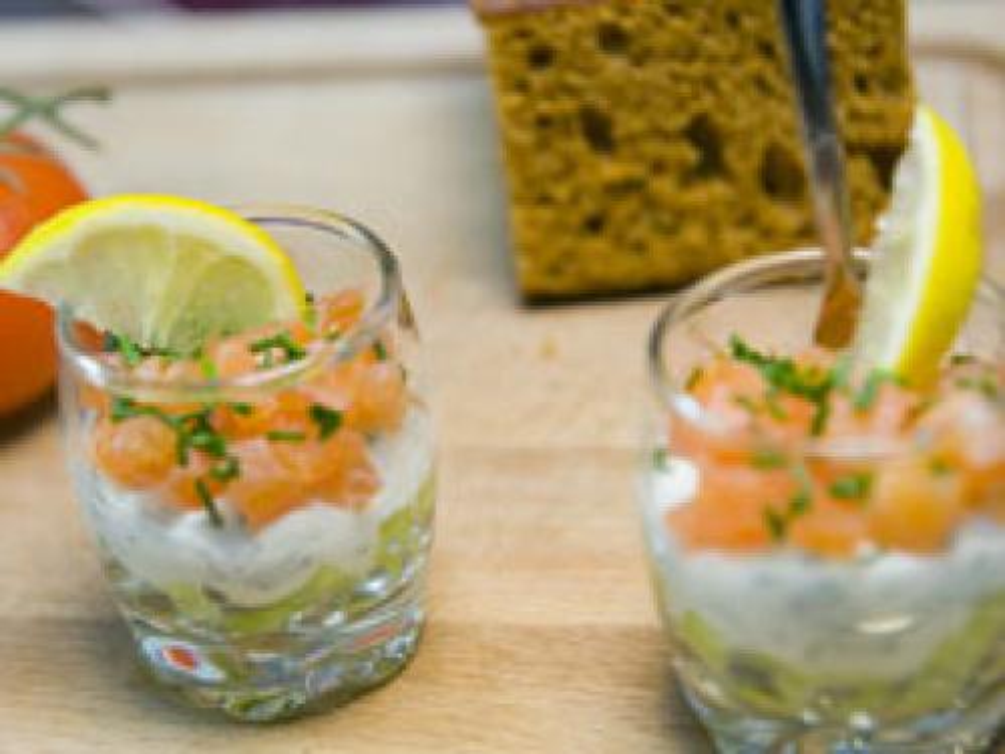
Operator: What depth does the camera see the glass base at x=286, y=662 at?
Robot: 41.6 cm, roughly.
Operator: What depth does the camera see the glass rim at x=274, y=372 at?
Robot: 39.6 cm, roughly.
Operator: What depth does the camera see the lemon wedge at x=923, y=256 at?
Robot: 38.0 cm, roughly.
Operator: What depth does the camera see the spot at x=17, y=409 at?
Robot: 49.9 cm, roughly.
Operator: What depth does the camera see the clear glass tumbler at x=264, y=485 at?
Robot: 39.5 cm, roughly.
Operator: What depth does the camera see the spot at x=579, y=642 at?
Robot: 43.4 cm, roughly.
